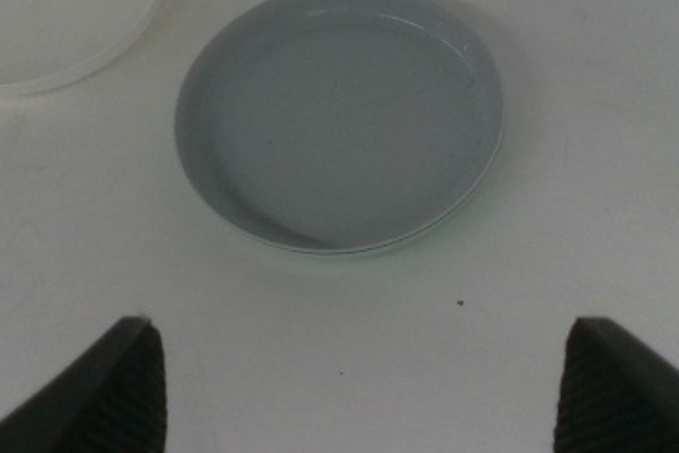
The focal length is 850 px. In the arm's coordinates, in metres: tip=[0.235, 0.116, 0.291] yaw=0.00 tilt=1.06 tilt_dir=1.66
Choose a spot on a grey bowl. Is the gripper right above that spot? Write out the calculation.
Grey bowl: pixel (341, 117)
Going straight down, the gripper lands: below the image
Gap right in the image ≈ -0.033 m
Gap up in the image ≈ 0.277 m
Image right, in the arm's axes = (cos(yaw), sin(yaw)) = (cos(0.00), sin(0.00)) = (1.000, 0.000)
Image up, in the arm's axes = (-sin(yaw), cos(yaw)) = (0.000, 1.000)
Move = gap right × image right + gap up × image up = -0.033 × (1.000, 0.000) + 0.277 × (0.000, 1.000) = (-0.033, 0.277) m
Goal = tip + move = (0.235, 0.116) + (-0.033, 0.277) = (0.202, 0.393) m
Distance to move = √((-0.033)² + 0.277²) = 0.279 m
Lined up (within 0.02 m)? 0.279 ≥ 0.02, so no
